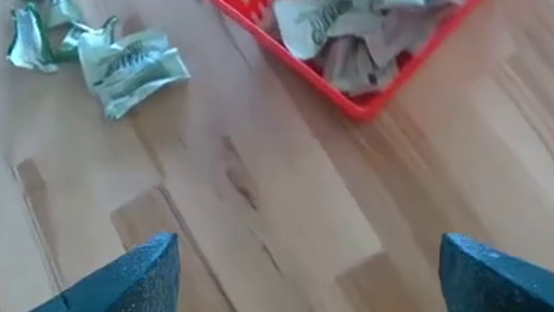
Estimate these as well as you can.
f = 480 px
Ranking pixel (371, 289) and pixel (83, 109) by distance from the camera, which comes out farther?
Pixel (83, 109)
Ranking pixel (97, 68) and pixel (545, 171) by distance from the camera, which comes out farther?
Pixel (97, 68)
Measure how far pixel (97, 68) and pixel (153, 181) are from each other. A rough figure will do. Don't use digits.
Three inches
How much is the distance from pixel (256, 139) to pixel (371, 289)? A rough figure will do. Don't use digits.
Four inches
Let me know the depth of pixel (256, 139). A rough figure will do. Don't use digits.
Twelve inches
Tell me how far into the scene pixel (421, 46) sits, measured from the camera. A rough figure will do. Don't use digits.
Eleven inches
